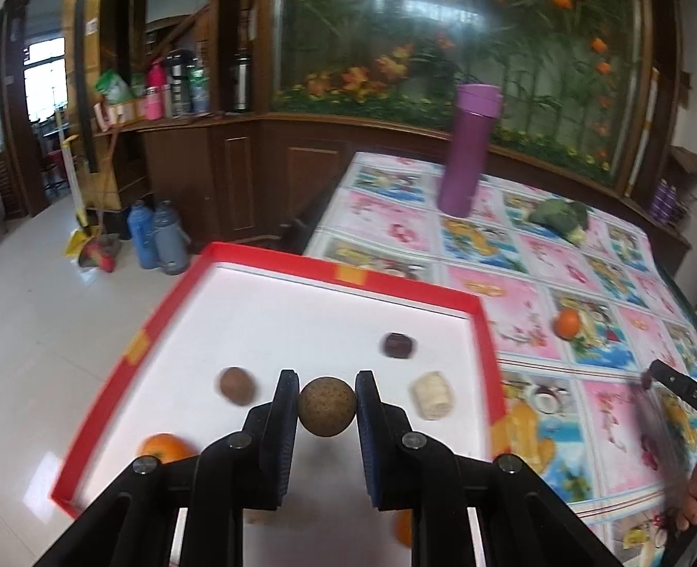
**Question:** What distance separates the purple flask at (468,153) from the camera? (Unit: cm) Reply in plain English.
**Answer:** Roughly 43.8 centimeters from the viewpoint.

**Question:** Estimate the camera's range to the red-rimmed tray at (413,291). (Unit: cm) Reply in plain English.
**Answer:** 29.2 centimeters from the camera.

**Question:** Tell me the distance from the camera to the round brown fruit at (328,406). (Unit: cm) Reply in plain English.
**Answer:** That's 10.7 centimeters.

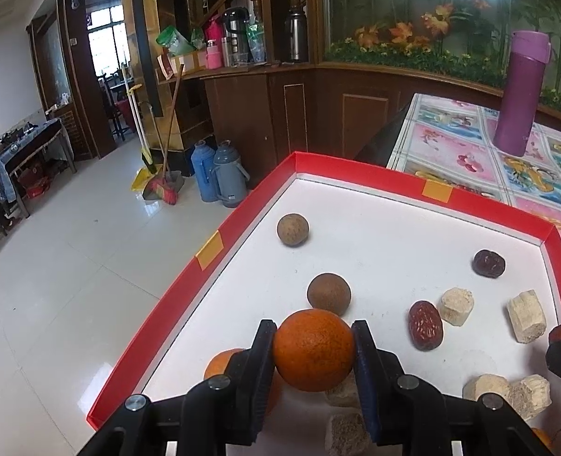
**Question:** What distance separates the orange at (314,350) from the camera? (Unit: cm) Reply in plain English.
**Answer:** Roughly 9.5 centimeters from the viewpoint.

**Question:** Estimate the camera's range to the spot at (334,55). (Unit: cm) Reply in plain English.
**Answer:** 124.2 centimeters from the camera.

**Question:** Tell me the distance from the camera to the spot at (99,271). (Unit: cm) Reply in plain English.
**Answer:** That's 139.7 centimeters.

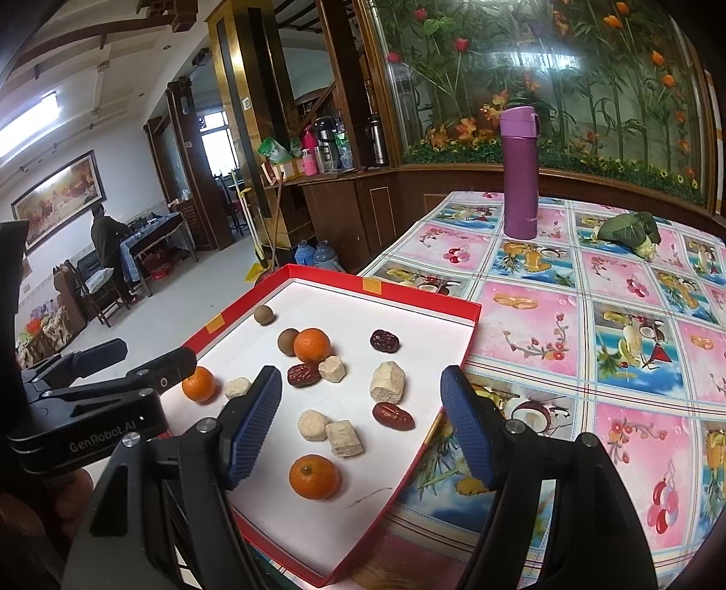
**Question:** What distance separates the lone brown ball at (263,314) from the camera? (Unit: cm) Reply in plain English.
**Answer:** Roughly 31.1 centimeters from the viewpoint.

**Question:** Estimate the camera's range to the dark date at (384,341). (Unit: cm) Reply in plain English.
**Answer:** 25.2 centimeters from the camera.

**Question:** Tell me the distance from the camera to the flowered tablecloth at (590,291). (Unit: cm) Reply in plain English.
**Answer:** That's 26.8 centimeters.

